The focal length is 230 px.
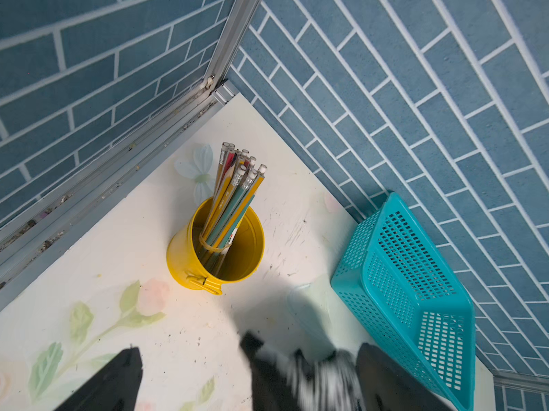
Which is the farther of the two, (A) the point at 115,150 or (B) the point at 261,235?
(A) the point at 115,150

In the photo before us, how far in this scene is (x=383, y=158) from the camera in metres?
0.506

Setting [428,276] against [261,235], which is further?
[428,276]

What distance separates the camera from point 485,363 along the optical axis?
2.584 feet

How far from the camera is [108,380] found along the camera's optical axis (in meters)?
0.060

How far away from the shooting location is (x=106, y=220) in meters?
0.290

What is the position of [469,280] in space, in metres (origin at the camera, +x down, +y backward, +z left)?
(0.173, -0.613, -0.470)

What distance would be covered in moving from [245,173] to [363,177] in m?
0.404

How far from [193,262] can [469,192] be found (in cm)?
52.1

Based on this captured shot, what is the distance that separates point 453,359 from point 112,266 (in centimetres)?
69.2

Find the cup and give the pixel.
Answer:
[183,254]

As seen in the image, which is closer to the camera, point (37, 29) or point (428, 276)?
point (37, 29)

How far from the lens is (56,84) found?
19.1cm

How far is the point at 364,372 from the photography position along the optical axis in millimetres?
91

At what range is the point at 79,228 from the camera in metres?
0.270

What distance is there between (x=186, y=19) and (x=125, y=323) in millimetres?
373

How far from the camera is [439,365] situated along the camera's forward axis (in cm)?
53.5

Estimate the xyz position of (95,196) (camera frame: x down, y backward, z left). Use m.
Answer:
(-0.012, -0.305, 0.257)
